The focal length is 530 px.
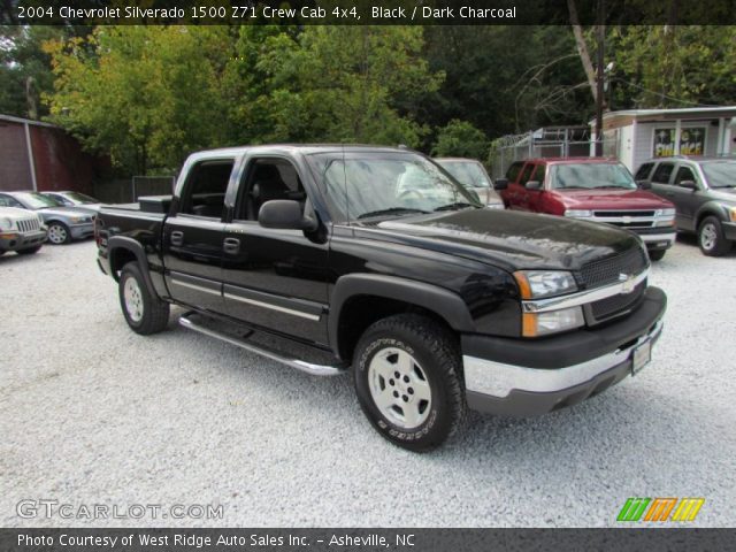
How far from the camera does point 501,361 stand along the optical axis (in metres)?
2.72

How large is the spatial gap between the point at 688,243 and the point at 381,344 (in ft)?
34.0

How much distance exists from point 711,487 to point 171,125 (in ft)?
57.6

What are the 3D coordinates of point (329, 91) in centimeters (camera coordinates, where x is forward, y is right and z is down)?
(1603, -116, -558)

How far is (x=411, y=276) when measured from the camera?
3.03 metres

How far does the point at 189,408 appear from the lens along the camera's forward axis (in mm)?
4012

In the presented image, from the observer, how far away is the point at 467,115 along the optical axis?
32.1 m

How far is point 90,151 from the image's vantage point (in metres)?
23.6

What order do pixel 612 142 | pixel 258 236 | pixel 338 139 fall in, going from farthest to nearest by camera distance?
pixel 612 142 > pixel 338 139 > pixel 258 236

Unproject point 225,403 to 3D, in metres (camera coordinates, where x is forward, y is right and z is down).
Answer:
(4.09, -1.09, 0.98)

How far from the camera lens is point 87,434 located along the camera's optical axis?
144 inches

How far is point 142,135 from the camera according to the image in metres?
18.1

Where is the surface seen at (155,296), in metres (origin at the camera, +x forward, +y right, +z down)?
(5.45, -2.18, 0.21)

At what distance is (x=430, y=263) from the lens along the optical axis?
2967 mm

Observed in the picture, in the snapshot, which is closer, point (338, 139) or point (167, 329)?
point (167, 329)

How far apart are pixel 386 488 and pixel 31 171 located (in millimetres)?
23363

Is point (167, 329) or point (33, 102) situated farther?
point (33, 102)

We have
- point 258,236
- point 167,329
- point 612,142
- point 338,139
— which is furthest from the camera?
point 612,142

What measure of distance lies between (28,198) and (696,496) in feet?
52.6

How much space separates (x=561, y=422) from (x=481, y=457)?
75 cm

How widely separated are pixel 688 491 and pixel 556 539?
2.89 feet

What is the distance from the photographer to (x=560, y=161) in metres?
9.93

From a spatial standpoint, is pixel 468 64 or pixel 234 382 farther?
pixel 468 64
